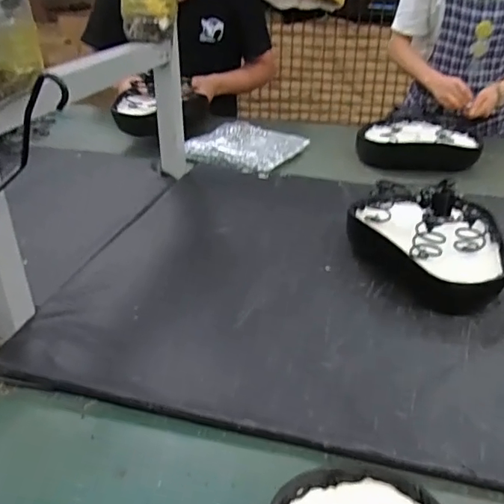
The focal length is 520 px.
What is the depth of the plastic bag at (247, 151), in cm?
126.3
